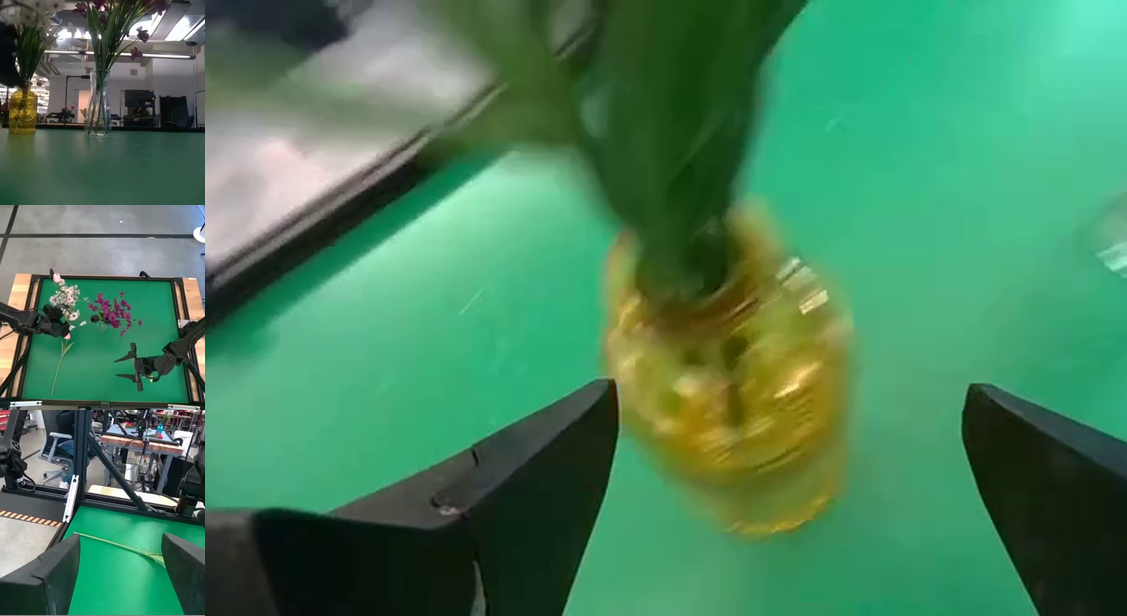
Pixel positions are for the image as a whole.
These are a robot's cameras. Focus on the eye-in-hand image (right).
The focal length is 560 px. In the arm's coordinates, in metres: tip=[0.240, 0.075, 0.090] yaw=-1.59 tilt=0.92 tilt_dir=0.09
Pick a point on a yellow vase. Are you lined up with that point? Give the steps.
Yellow vase: pixel (726, 386)
Going straight down, the gripper lands at: (781, 458)
Offset right in the picture ~ -0.011 m
Offset up in the picture ~ 0.012 m
Picture right, in the arm's axes = (cos(yaw), sin(yaw)) = (cos(-1.59), sin(-1.59)) = (-0.019, -1.000)
Picture up, in the arm's axes = (-sin(yaw), cos(yaw)) = (1.000, -0.019)
Move = offset right * picture right + offset up * picture up = -0.011 * (-0.019, -1.000) + 0.012 * (1.000, -0.019) = (0.012, 0.011) m
Goal = tip + move = (0.240, 0.075) + (0.012, 0.011) = (0.252, 0.086) m
Length of the move = sqrt(0.012**2 + 0.011**2) = 0.016 m
Lined up (within 0.02 m)? 0.016 < 0.02, so yes
